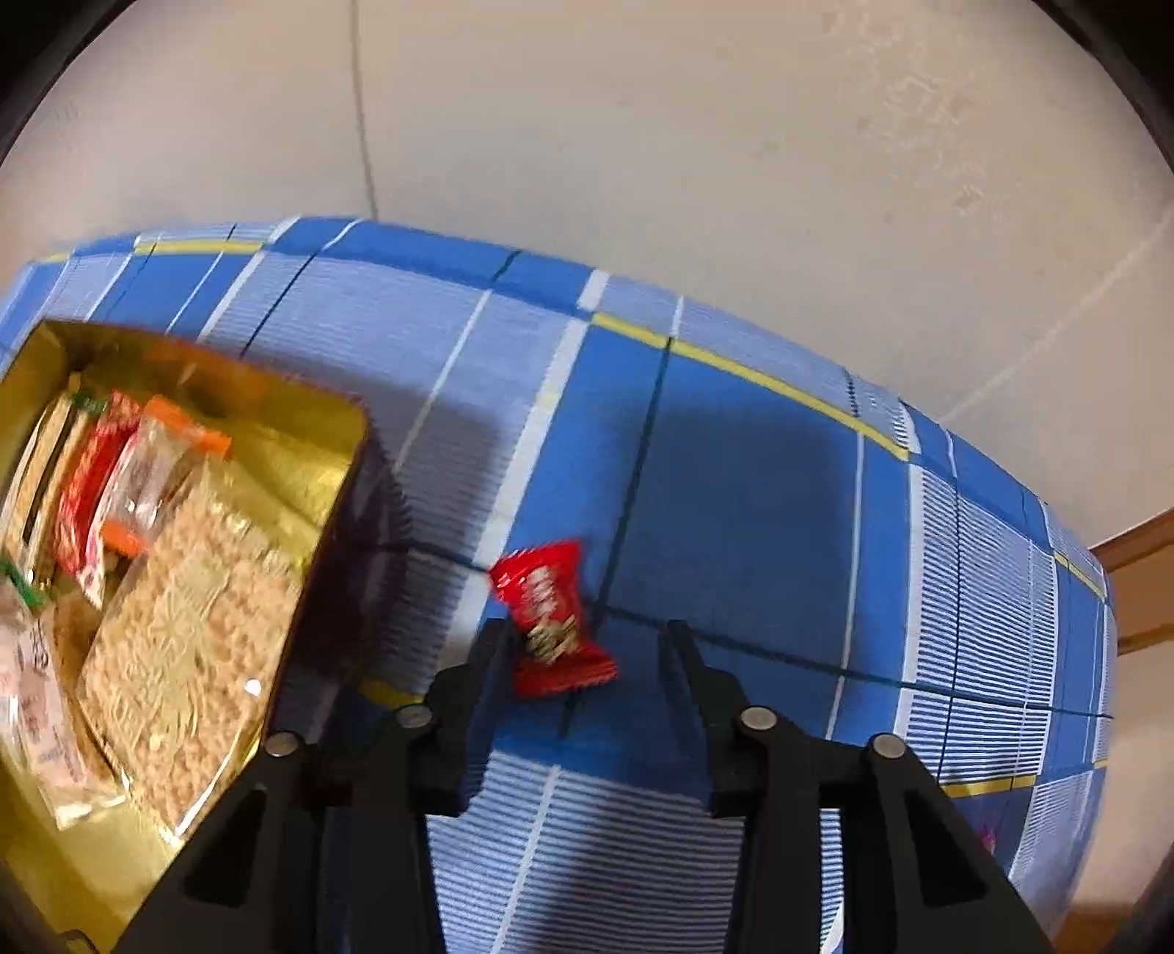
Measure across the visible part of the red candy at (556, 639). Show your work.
Actual size ≈ 4.5 cm
Opposite edges: (536, 548), (568, 689)
Apparent size = √((568 − 536)² + (689 − 548)²) = 145 px
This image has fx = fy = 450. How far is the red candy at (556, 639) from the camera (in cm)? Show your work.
Distance from the camera = focal length × actual size / apparent size = 450 × 4.5 / 145 = 14.0 cm
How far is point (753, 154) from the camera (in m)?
0.128
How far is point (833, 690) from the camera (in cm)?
13.8
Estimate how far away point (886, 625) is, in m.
0.150
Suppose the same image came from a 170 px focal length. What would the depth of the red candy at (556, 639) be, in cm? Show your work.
Distance from the camera = focal length × actual size / apparent size = 170 × 4.5 / 145 = 5.3 cm
